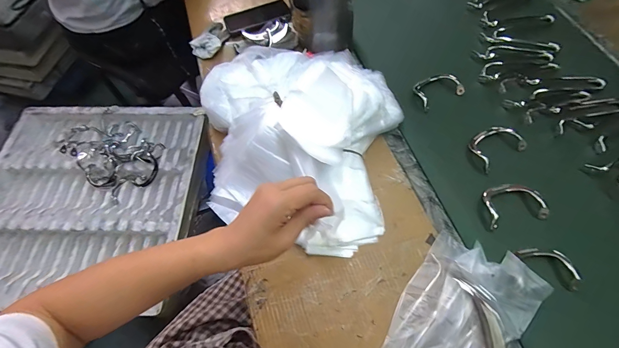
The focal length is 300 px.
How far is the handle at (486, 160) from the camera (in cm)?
55.1
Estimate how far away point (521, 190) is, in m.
0.49
